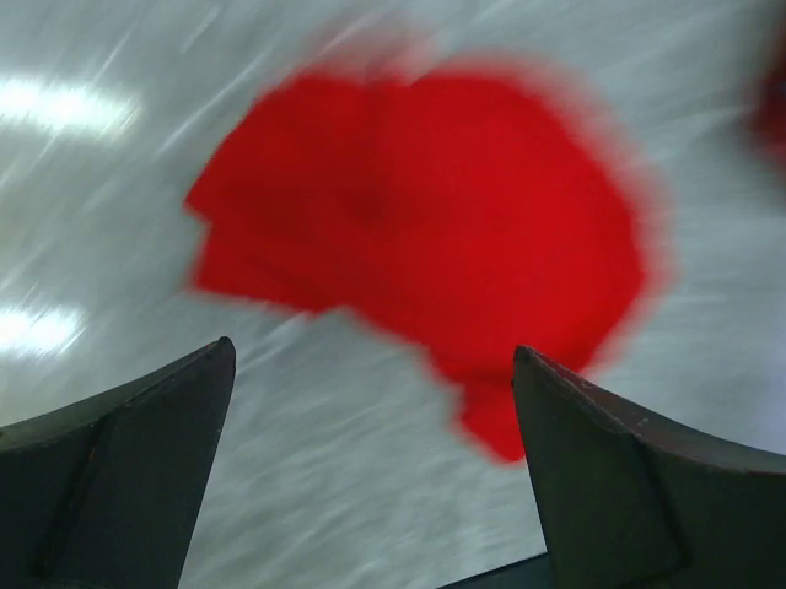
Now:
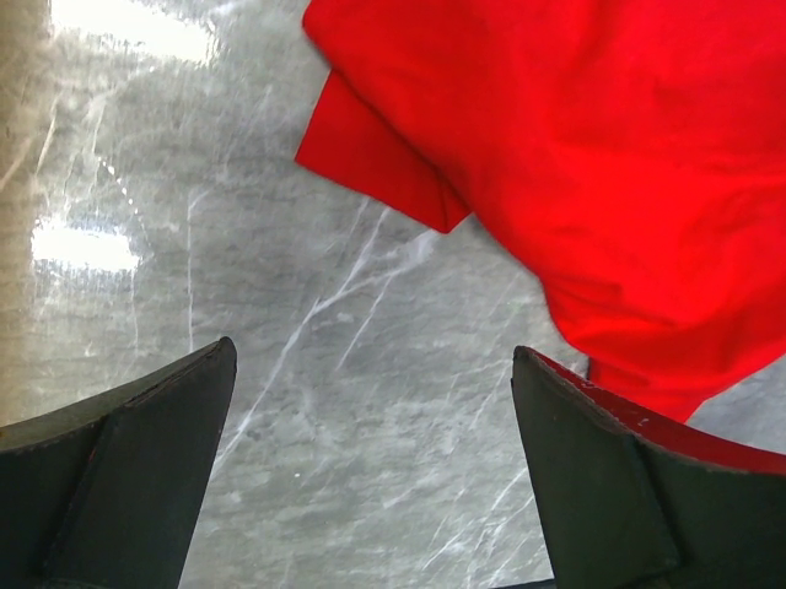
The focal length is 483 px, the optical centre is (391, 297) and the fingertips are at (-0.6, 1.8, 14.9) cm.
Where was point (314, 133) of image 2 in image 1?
[203, 265]
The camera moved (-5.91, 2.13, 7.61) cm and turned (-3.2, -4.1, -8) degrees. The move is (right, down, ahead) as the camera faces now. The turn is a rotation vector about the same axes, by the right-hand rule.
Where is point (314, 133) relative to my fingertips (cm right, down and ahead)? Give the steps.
Same point in image 1: (203, 265)
Lens distortion: small
Without the rotation = (203, 265) rotated by (3.2, 4.1, 8) degrees = (249, 216)
Parallax in y = 216 - 133 = 83 px
Pixels from centre = 216 - 297 = -81 px
Depth = (focal length × move down - pixels from centre × move ahead) / parallax = (483 × 2.13 - (-81) × 7.61) / 83 = (1028.79 - (-616.41)) / 83 = 1645.2 / 83 = 19.8 cm
Right of the camera = (x - centre x) × depth / focal length = (314 - 391) × 19.8 / 483 = -3.2 cm
Down from the camera = (y - centre y) × depth / focal length = (133 - 297) × 19.8 / 483 = -6.7 cm
From the fingertips = (right, down, depth) - fingertips = (-3.2, -6.7, 19.8) - (-0.6, 1.8, 14.9) = (-2.6, -8.5, 4.9) cm
Is that point where the fingertips would close? no
